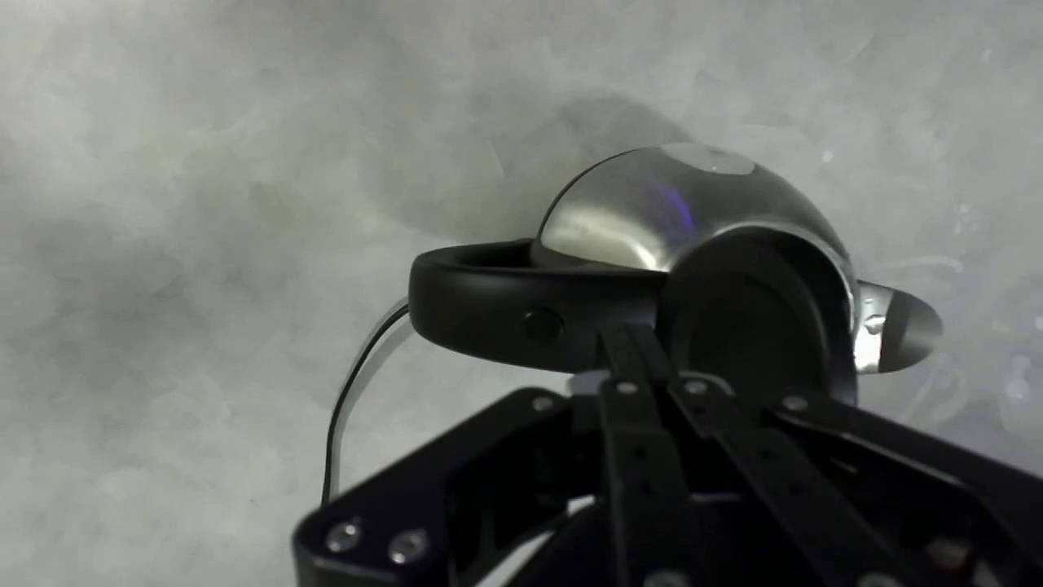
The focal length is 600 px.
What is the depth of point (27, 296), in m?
0.460
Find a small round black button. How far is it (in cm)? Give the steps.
Location: (542, 325)
Opposite edges: (522, 325), (562, 325)
Apparent size = 562 - 522 = 40 px
Actual size ≈ 1.5 cm
Depth = focal length * actual size / apparent size = 600 * 1.5 / 40 = 22.5 cm
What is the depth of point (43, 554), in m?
0.509
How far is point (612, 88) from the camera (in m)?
0.420
